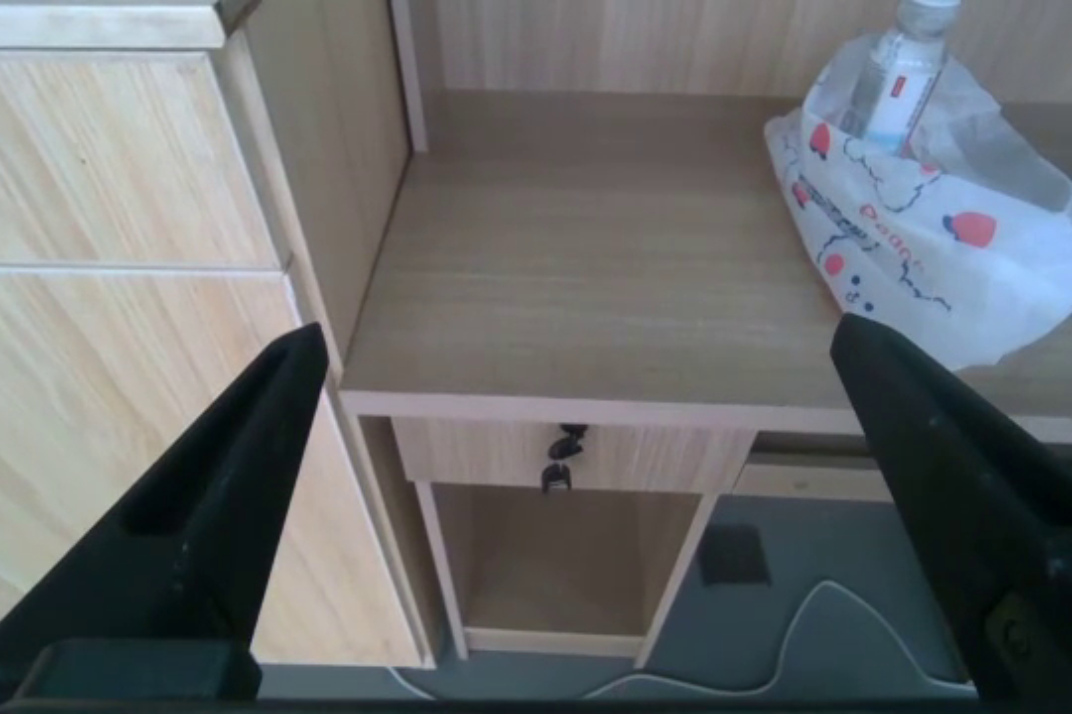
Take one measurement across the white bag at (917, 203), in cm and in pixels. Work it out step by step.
True size: about 23.7 cm
Edge pixels: (811, 89), (1041, 336)
Size in the image = sqrt((1041 - 811)^2 + (336 - 89)^2) = 338 px
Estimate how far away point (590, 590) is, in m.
0.909
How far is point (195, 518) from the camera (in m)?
0.082
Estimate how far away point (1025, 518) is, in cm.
7.9
